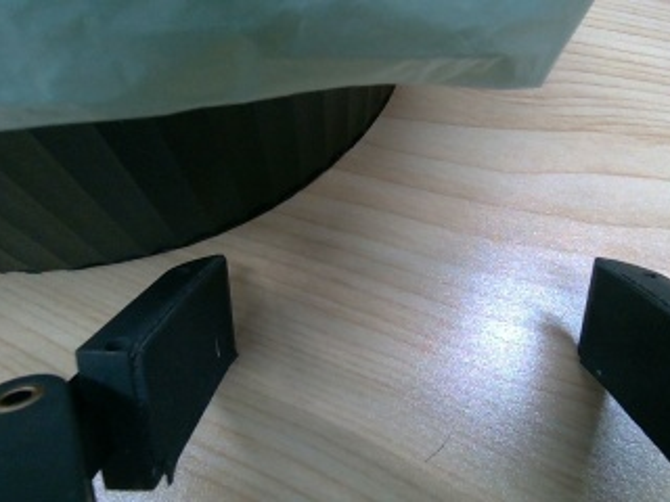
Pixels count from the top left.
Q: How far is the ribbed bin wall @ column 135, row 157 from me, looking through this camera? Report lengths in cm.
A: 8.2
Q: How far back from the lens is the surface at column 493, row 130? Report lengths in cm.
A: 12.8
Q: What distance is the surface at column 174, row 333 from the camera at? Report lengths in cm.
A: 6.9
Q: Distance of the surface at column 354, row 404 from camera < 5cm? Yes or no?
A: no
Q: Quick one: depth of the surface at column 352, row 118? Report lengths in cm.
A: 10.3
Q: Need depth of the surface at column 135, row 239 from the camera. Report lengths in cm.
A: 10.4
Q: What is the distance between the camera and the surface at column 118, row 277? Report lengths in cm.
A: 11.2
